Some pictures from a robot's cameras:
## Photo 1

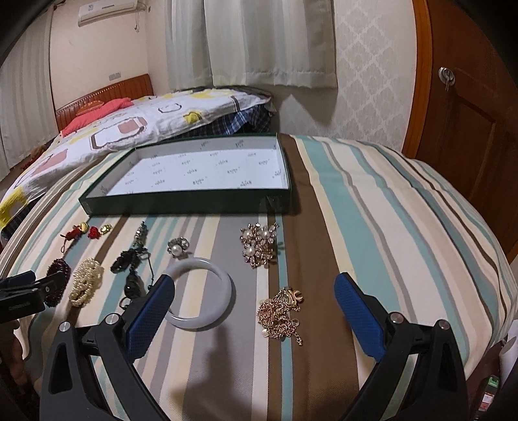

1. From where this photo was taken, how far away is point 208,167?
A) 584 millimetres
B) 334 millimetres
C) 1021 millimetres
B
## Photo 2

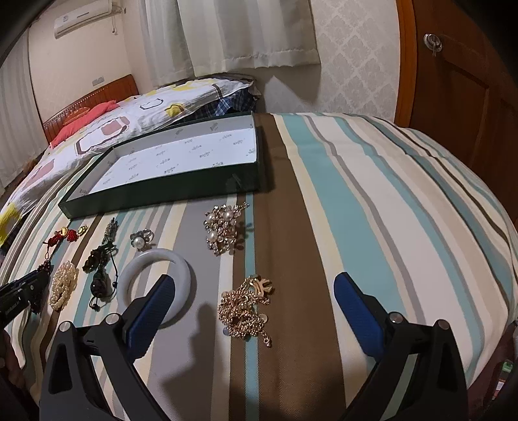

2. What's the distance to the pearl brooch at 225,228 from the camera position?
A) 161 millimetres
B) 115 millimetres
A
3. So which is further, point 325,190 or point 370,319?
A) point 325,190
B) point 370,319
A
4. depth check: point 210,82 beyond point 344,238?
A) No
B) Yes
B
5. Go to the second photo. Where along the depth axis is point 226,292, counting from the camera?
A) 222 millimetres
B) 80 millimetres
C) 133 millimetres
C
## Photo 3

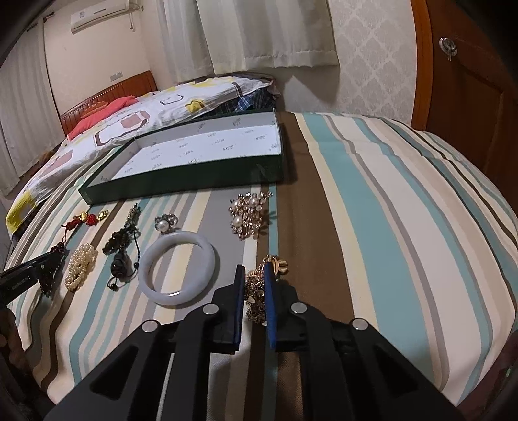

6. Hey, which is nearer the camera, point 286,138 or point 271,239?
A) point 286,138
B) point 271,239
B
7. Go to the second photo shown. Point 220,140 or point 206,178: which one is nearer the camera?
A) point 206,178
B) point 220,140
A
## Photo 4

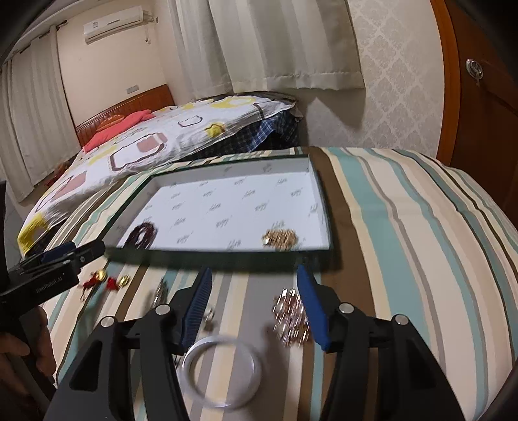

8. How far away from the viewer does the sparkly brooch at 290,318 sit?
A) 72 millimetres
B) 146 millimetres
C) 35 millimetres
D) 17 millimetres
B
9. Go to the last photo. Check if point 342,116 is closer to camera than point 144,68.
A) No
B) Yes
B
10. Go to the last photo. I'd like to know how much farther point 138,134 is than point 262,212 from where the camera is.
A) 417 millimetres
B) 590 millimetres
B
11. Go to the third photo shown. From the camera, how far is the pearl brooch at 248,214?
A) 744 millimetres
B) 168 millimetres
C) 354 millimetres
B
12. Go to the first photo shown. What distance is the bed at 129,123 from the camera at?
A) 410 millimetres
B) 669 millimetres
B
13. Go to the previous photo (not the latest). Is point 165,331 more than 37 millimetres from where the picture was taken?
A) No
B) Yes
B
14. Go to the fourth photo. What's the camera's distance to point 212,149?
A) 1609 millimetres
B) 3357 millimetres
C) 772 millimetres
C
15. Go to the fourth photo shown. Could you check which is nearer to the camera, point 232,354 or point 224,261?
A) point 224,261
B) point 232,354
B
